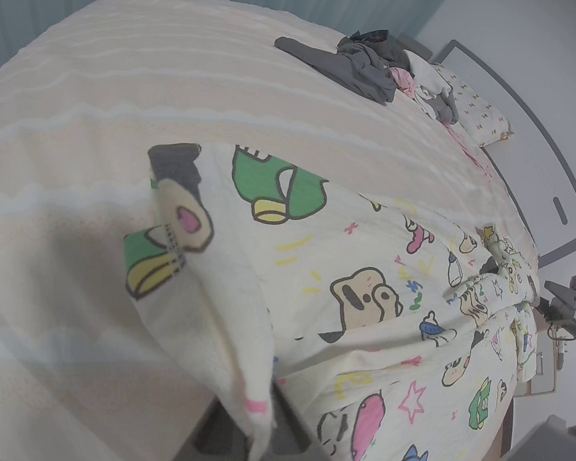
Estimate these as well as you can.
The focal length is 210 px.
> Estimate how far from the lens the surface at (102, 267) is. Round it.
About 0.07 m
> what's the real distance the surface at (333, 107) to the surface at (92, 341)
Round it.
About 0.29 m
> Which one is more in the foreground, the surface at (216, 95) or the surface at (171, 436)?
The surface at (171, 436)
> I want to know how far the surface at (92, 341) is from the camera. Round it.
About 0.05 m
